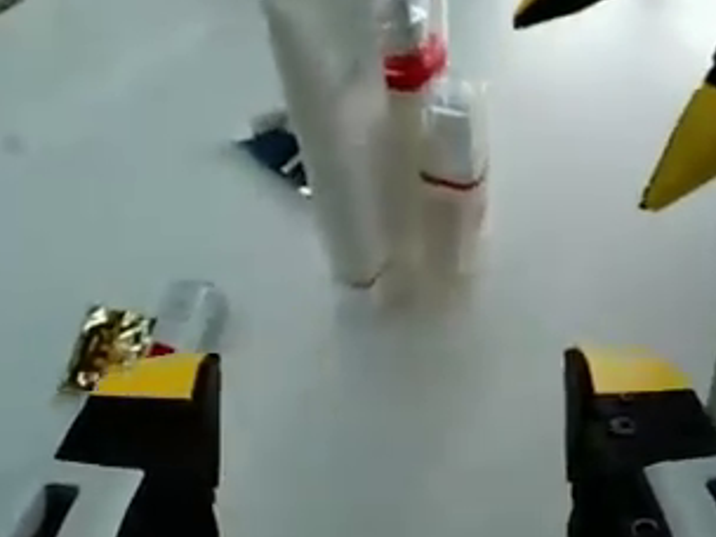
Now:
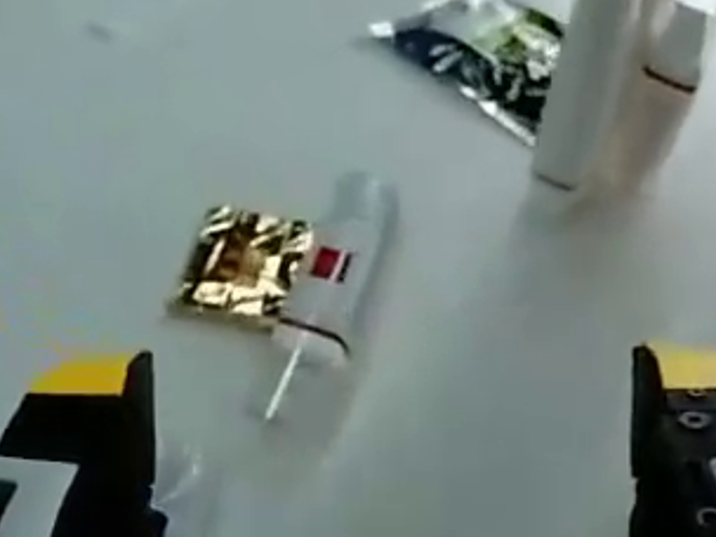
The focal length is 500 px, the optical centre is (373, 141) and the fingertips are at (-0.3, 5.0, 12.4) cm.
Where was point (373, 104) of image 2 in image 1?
[223, 210]
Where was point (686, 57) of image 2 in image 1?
[457, 158]
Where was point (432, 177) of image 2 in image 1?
[263, 278]
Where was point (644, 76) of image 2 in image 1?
[420, 180]
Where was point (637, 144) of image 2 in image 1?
[434, 239]
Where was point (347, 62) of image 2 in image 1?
[208, 168]
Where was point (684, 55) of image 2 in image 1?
[454, 156]
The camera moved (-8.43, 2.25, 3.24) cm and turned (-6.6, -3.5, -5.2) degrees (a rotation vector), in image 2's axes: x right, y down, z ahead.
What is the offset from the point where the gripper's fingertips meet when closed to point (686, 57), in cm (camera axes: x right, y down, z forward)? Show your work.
Match in image 1: (457, 158)
Lens distortion: too large to triangulate
Estimated depth ~ 18.1 cm
Right of the camera ~ 13.3 cm
Down from the camera ~ -3.6 cm
Offset = (right, down, depth) - fingertips = (13.3, -3.6, 18.1) - (-0.3, 5.0, 12.4) = (13.6, -8.6, 5.7) cm
Would closing now pinch that exact spot? no
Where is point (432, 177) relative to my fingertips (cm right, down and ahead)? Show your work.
Match in image 1: (263, 278)
Lens distortion: small
With the camera's turn undone = (263, 278) rotated by (6.6, 3.5, 5.2) degrees = (288, 208)
Parallax in x = 288 - 432 = -144 px
Pixels from centre = 288 - 373 = -85 px
Depth = (focal length * move right - pixels from centre * move ahead) / parallax = (500 * (-8.43) - (-85) * 3.24) / (-144) = (-4215 - (-275.4)) / (-144) = -3939.6 / (-144) = 27.4 cm
Right of the camera = (x - centre x) * depth / focal length = (432 - 373) * 27.4 / 500 = 3.2 cm
Down from the camera = (y - centre y) * depth / focal length = (177 - 141) * 27.4 / 500 = 2.0 cm
Offset = (right, down, depth) - fingertips = (3.2, 2.0, 27.4) - (-0.3, 5.0, 12.4) = (3.5, -3.0, 15.0) cm
Would closing now pinch that exact spot? no
